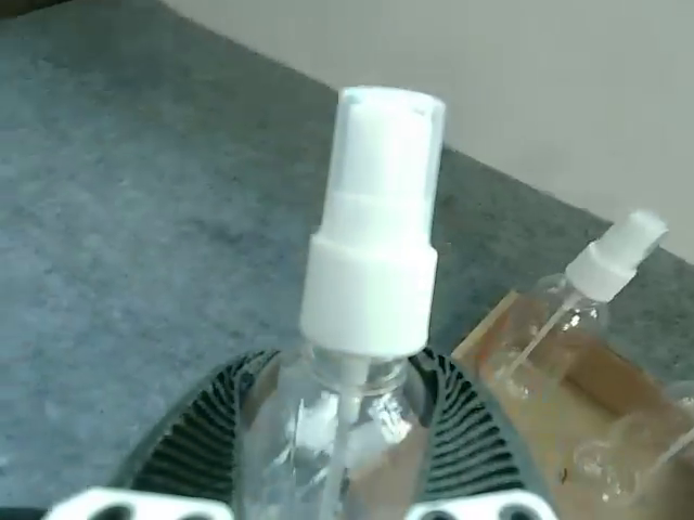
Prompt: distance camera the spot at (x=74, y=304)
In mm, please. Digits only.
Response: 308

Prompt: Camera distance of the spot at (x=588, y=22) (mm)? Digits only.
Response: 316

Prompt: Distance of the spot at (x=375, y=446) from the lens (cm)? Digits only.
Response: 9.3

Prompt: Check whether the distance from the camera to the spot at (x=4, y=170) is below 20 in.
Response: yes

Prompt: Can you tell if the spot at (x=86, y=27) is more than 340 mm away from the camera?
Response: yes

